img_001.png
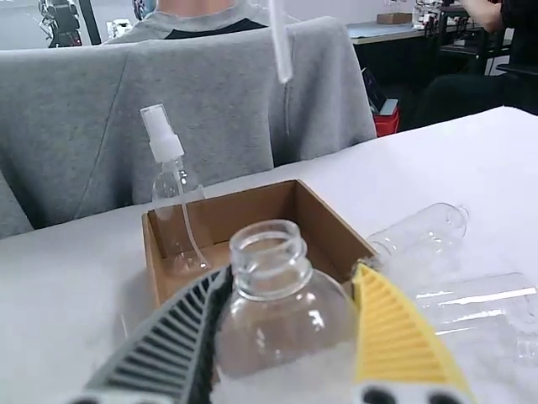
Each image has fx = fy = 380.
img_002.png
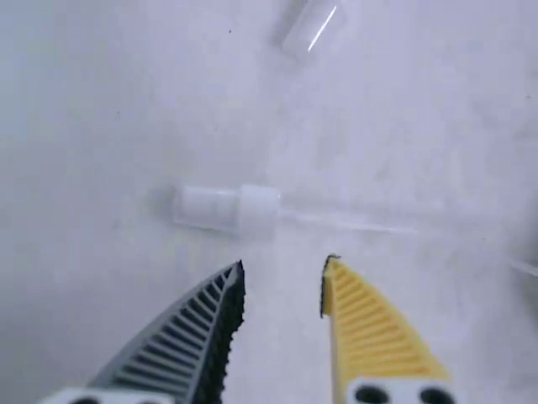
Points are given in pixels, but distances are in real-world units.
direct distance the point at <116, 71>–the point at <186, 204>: 0.08 m
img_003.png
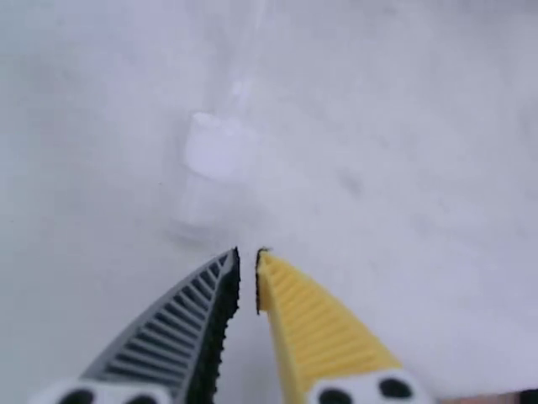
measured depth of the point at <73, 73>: 0.16 m
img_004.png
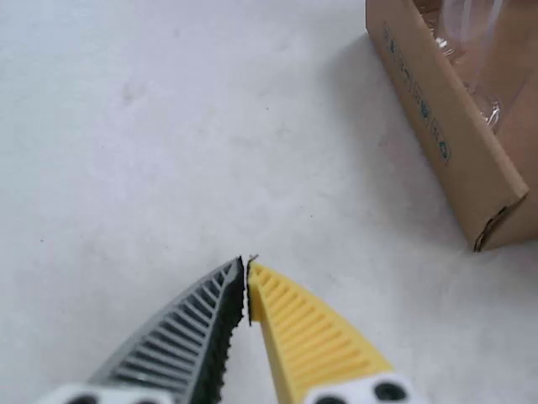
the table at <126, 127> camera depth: 0.25 m
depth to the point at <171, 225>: 0.20 m
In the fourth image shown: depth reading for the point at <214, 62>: 0.25 m
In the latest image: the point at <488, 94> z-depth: 0.19 m
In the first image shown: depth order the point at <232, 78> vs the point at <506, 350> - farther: the point at <232, 78>
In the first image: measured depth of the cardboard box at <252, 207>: 0.41 m
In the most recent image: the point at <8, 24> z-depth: 0.34 m
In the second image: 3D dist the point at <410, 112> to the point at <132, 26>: 0.16 m
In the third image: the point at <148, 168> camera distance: 0.16 m
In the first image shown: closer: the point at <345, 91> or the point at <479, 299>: the point at <479, 299>
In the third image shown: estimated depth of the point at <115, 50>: 0.15 m
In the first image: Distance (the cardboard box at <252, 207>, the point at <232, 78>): 0.17 m
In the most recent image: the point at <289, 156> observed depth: 0.20 m
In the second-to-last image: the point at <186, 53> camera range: 0.15 m
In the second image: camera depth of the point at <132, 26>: 0.20 m
